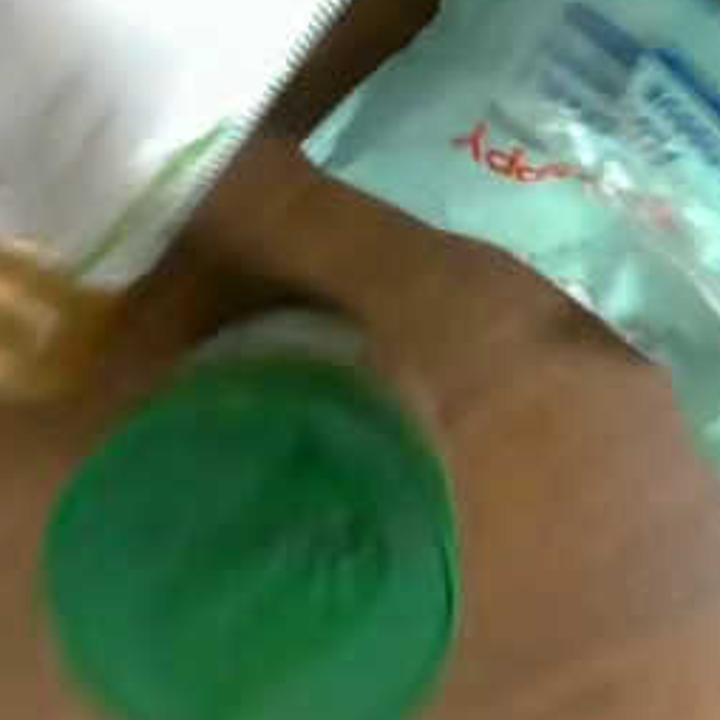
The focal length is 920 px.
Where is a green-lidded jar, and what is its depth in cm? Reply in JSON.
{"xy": [250, 531], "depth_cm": 13.6}
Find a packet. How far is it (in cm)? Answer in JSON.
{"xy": [585, 126], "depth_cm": 16.4}
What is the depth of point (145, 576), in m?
0.14
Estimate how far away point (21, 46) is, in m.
0.15
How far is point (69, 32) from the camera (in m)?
0.15
